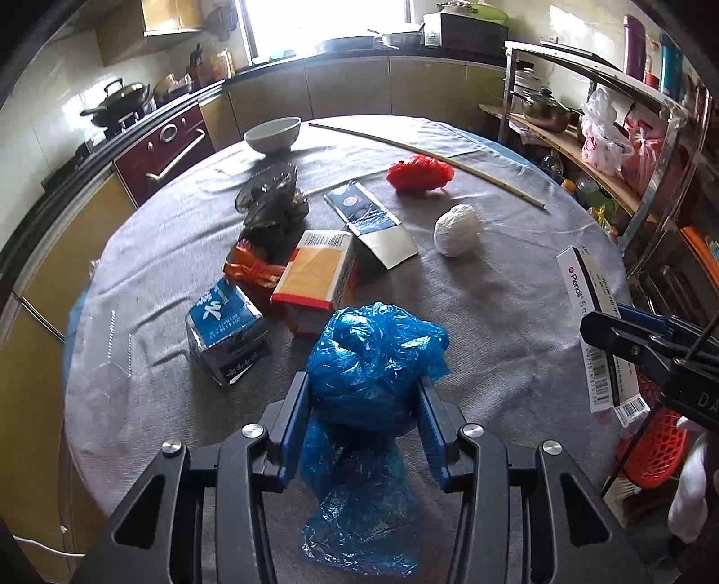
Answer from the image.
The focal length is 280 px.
Q: distance from camera to the white paper ball seen at (457, 229)?
1: 24.2 cm
2: 41.5 cm
A: 1: 24.2 cm
Q: depth from camera for the round grey table seen at (517, 315)
1: 45.2 cm
2: 22.0 cm
3: 10.8 cm
A: 2: 22.0 cm
Q: What is the depth value of the blue carton seen at (225, 333)?
1: 26.2 cm
2: 18.7 cm
3: 13.4 cm
A: 2: 18.7 cm
Q: the depth at the stove seen at (157, 148)?
1: 614.6 cm
2: 58.4 cm
3: 280.4 cm
4: 127.9 cm
A: 2: 58.4 cm
Q: Compute the norm of the vector from the crumpled blue plastic bag seen at (373, 360) to point (284, 514).
1: 36.5 cm
2: 22.5 cm
3: 13.9 cm
4: 8.5 cm
A: 3: 13.9 cm
Q: Let me know how far beyond the crumpled blue plastic bag seen at (373, 360) the long wooden stick seen at (472, 170) sits along the viewing direction.
1: 14.3 cm
2: 25.4 cm
A: 2: 25.4 cm
